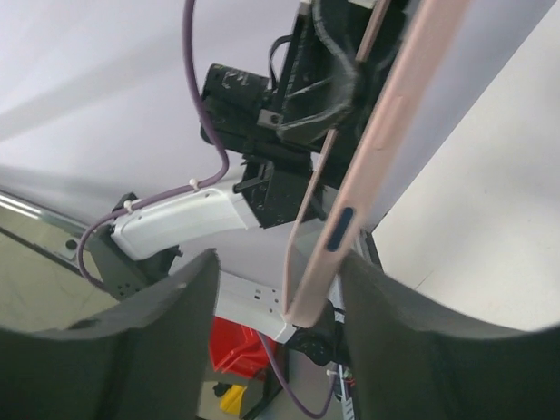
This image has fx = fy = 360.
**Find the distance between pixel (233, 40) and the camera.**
Around 0.620m

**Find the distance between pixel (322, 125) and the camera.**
Around 0.185m

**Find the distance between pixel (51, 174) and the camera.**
Around 0.781m

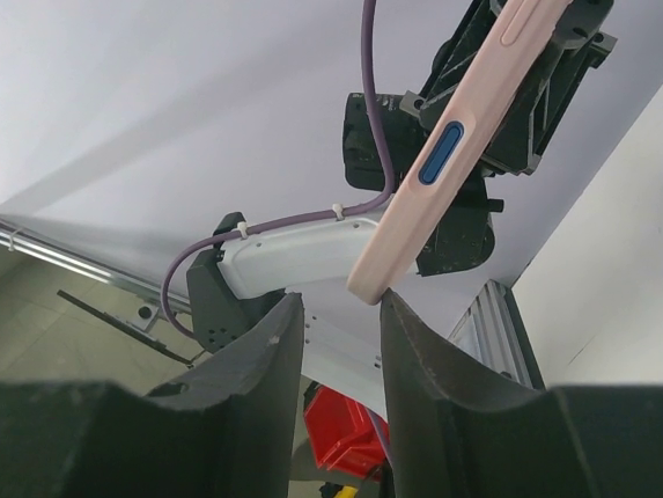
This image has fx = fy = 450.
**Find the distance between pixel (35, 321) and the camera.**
Around 2.932m

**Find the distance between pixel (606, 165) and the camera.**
Around 0.587m

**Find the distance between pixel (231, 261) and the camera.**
Around 0.396m

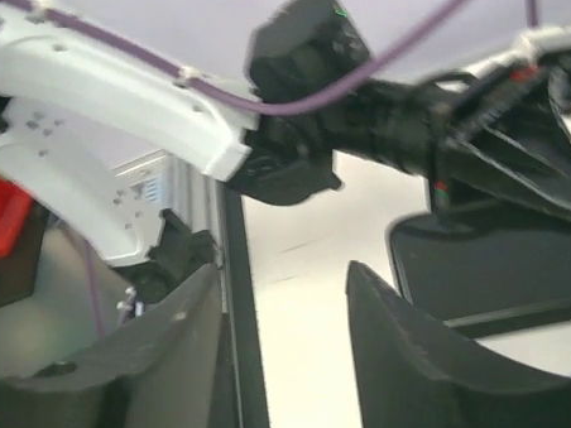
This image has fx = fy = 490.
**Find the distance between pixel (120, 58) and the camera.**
Around 0.319m

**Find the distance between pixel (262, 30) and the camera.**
Around 0.313m

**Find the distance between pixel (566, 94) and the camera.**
Around 0.312m

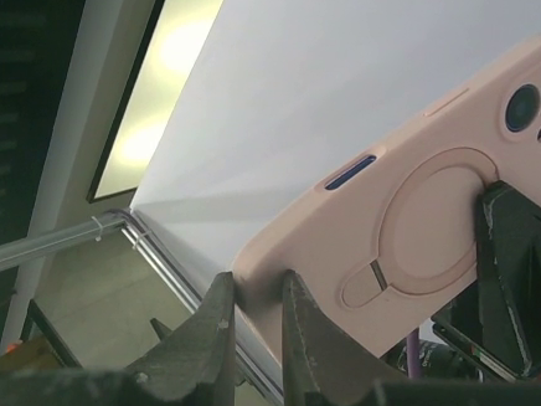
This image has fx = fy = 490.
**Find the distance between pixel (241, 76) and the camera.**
Around 0.729m

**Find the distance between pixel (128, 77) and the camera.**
Around 2.427m

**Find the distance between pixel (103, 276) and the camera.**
Around 3.329m

